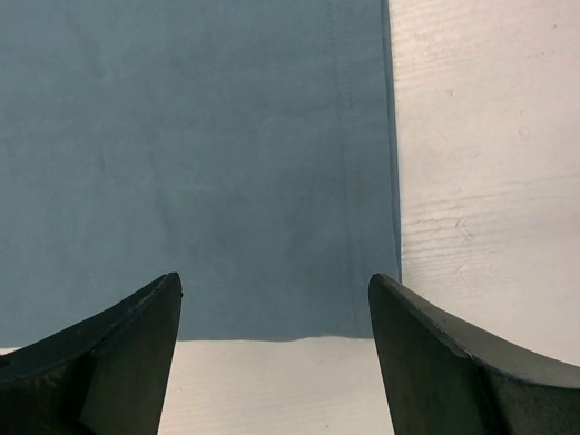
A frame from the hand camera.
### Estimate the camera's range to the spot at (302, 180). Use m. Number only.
0.224

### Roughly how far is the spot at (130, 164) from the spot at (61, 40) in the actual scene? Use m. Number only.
0.071

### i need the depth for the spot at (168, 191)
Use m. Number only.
0.231

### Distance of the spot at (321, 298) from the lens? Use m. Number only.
0.234

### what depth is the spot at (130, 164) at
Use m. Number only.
0.231

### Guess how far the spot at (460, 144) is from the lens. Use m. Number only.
0.214

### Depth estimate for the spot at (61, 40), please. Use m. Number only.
0.222

